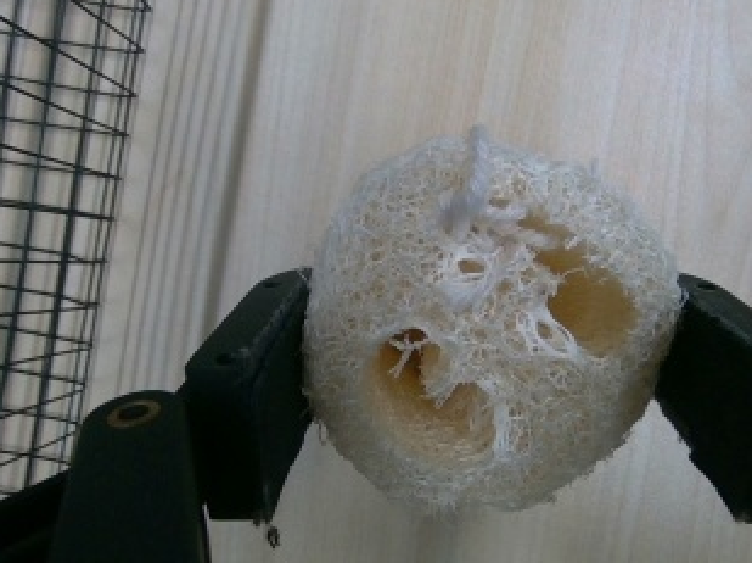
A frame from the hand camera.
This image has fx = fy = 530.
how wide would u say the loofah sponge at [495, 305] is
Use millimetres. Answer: 58 millimetres
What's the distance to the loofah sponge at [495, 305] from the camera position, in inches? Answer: 3.0 inches
